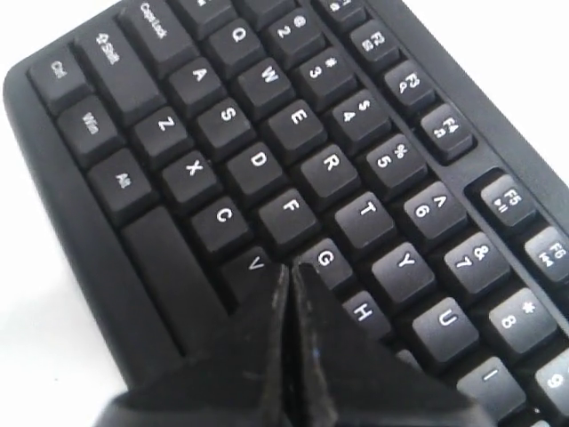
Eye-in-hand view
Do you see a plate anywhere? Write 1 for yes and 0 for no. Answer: 0
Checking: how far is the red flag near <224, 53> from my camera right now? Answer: There isn't a red flag in this view.
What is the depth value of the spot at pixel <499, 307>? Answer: 0.123 metres
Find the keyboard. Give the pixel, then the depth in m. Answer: <259, 160>, 0.140 metres
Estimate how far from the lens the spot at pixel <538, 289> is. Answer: 0.126 metres
